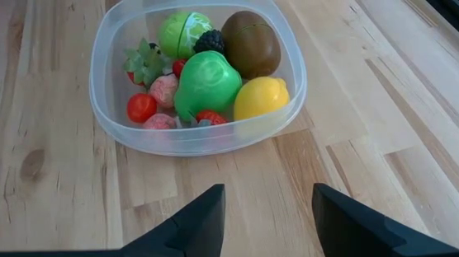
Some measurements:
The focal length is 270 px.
With the yellow lemon at x=262, y=95 as the fixed target, is the tupperware at x=132, y=21 moved down or up in the image? Return JSON.

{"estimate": "down"}

Someone wants to drag the tupperware at x=132, y=21 to the produce at x=250, y=37. Do they drag it right or left in the picture? Return JSON.

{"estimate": "right"}

To end up at the tupperware at x=132, y=21, should the yellow lemon at x=262, y=95 be nudged left or right? Return JSON.

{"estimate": "left"}

Moving the yellow lemon at x=262, y=95 toward the produce at x=250, y=37: up or down, as seen in the picture? Return JSON.

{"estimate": "up"}

Does the yellow lemon at x=262, y=95 come in wider than 40 mm? Return JSON.

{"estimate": false}

